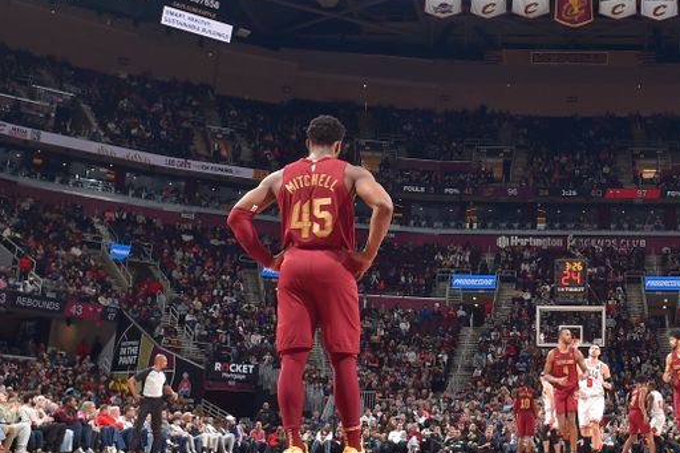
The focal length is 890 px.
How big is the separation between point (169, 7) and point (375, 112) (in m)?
14.5

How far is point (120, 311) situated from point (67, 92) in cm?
1209

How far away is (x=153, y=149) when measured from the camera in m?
38.5

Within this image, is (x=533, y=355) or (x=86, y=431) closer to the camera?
(x=86, y=431)

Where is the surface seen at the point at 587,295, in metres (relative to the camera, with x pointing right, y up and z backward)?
(9.52, -2.66, -34.38)

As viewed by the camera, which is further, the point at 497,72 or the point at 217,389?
the point at 497,72

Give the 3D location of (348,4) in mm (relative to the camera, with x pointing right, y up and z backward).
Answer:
(371, 9764, -39606)

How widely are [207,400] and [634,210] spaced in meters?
22.3

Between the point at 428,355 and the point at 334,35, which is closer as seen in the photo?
the point at 428,355

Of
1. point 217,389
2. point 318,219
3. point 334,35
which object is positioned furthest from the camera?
point 334,35

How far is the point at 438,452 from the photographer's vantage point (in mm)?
23294

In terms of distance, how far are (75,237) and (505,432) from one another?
1937 centimetres

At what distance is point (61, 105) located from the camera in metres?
37.6

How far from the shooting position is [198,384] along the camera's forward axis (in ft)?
98.0

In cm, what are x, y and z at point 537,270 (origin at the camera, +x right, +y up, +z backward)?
(862, -193, -3908)

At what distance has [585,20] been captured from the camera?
832 inches

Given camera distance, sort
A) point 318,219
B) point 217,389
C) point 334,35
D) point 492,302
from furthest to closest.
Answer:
point 334,35
point 492,302
point 217,389
point 318,219

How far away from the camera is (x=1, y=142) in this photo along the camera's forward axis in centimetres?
3561

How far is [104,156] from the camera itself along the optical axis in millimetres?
36760

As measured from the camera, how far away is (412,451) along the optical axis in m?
23.4

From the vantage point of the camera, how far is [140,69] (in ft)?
137

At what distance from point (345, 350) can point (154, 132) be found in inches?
1378

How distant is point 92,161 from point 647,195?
24600 millimetres
